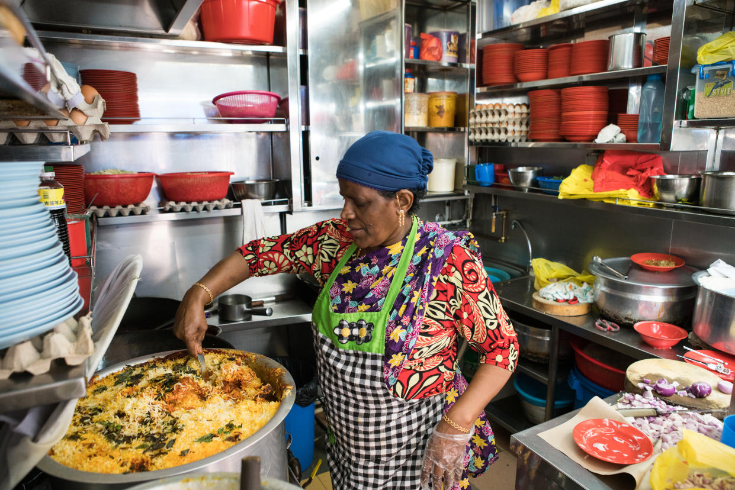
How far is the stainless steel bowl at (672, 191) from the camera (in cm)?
254.7
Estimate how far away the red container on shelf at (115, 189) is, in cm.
275.1
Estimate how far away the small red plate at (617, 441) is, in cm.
143.8
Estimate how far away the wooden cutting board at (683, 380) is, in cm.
183.0
